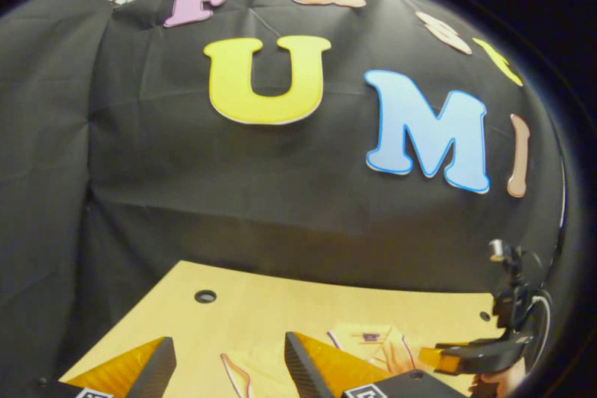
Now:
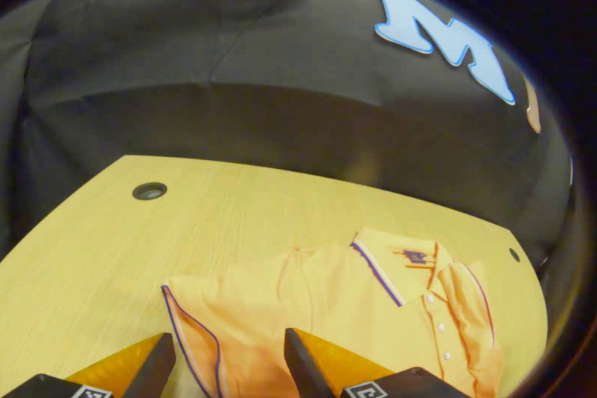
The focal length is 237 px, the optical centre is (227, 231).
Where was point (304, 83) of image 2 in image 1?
[309, 219]
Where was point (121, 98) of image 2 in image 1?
[180, 218]
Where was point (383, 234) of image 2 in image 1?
[350, 325]
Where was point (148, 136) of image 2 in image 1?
[200, 249]
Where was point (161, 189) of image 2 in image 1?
[213, 295]
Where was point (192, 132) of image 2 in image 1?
[232, 251]
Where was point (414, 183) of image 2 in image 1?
[391, 278]
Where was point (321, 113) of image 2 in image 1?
[320, 239]
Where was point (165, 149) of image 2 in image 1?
[212, 260]
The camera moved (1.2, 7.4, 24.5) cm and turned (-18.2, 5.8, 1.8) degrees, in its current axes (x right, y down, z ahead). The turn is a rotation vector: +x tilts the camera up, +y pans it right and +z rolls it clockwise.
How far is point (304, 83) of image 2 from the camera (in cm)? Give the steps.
Same point in image 1: (309, 219)
Lens distortion: too large to triangulate
Depth by eye ≈ 34.3 cm
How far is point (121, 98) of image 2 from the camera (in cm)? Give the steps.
Same point in image 1: (180, 218)
Lens distortion: too large to triangulate
Depth by eye ≈ 41.7 cm
